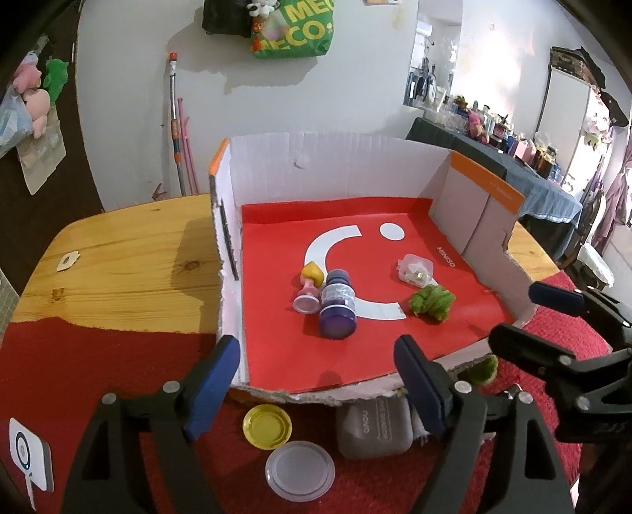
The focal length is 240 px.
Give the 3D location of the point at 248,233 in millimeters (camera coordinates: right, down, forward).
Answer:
(-79, -47, 267)

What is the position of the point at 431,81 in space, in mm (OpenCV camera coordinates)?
(633, -1062, 908)

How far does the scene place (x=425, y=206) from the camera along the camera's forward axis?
0.314 m

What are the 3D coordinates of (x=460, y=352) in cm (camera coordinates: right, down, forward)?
(11.5, 6.3, 16.2)

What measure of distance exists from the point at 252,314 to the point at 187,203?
247mm

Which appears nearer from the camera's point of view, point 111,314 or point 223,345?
point 223,345

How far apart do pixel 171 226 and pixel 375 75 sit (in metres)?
1.192

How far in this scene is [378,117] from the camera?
1054 millimetres

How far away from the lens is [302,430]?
0.136 meters

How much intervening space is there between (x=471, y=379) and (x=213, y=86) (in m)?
1.276

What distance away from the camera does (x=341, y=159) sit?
0.253 metres

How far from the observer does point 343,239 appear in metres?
0.273

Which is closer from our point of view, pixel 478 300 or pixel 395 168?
pixel 478 300

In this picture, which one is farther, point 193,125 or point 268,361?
point 193,125

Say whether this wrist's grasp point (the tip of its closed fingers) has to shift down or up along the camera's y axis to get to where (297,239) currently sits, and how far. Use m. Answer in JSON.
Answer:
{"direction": "up", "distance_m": 0.073}

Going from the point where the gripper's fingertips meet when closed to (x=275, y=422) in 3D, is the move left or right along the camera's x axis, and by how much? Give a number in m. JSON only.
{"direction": "left", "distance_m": 0.026}

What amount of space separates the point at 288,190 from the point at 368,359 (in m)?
0.196

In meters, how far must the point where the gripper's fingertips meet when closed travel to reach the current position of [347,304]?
0.050

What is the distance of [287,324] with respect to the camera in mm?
189

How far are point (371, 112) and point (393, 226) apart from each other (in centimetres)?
108.2

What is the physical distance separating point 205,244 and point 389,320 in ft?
0.709

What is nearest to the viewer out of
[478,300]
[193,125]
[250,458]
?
[250,458]

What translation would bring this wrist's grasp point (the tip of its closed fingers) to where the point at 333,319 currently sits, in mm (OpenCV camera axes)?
(12, -3, 36)

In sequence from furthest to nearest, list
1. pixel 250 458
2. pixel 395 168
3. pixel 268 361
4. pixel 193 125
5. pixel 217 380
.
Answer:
pixel 193 125
pixel 395 168
pixel 268 361
pixel 250 458
pixel 217 380

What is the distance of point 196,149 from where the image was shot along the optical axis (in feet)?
3.238

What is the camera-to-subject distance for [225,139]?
198 mm

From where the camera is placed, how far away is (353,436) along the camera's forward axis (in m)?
0.121
